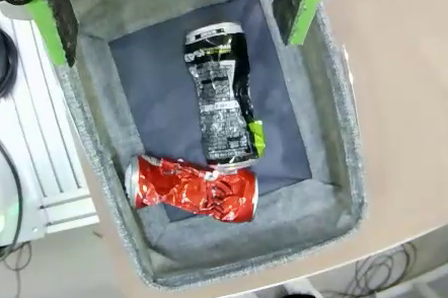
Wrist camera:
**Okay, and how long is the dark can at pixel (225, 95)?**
About 13.4cm

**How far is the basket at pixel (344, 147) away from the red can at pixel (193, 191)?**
About 14.9cm

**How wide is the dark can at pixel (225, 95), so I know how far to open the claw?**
About 4.8cm

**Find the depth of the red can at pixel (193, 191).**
About 35.3cm

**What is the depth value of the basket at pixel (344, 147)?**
About 31.9cm

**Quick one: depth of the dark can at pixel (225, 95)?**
About 33.2cm

